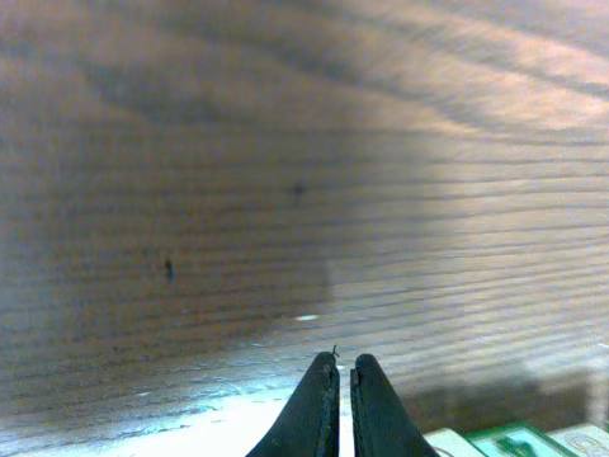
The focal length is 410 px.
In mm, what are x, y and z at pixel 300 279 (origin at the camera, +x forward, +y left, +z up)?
(114, 1, -14)

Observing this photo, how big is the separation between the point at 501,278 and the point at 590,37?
0.304 ft

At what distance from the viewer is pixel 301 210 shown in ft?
0.373

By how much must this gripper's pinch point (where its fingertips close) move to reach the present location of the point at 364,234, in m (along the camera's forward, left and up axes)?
(0.024, -0.009, 0.032)

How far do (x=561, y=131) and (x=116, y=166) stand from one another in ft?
0.456

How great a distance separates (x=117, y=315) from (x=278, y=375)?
1.72 inches

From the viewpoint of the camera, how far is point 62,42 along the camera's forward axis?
0.324 ft

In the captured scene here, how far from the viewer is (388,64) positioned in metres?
0.118

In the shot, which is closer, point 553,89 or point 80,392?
point 80,392

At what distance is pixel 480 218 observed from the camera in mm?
128

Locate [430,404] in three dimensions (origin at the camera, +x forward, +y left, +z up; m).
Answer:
(0.126, -0.040, -0.056)

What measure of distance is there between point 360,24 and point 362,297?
7.8cm

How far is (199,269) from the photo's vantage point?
0.108 metres

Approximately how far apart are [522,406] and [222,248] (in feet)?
0.377

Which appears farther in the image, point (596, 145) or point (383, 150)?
point (596, 145)

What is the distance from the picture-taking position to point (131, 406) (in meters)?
0.105

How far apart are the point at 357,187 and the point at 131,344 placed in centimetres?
7.1

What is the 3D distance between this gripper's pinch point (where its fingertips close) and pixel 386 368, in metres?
0.032

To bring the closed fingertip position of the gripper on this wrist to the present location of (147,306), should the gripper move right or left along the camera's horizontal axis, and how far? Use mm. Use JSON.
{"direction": "left", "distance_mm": 47}

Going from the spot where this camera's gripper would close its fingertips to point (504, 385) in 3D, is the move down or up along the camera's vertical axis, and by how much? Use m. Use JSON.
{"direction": "down", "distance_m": 0.019}

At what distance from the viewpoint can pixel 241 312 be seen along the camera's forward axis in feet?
0.364

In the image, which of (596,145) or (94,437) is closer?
(94,437)

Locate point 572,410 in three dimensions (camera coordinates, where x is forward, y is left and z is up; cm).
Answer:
(14.1, -9.9, -6.7)

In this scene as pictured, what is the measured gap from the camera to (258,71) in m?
0.109

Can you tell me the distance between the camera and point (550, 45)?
5.20 inches
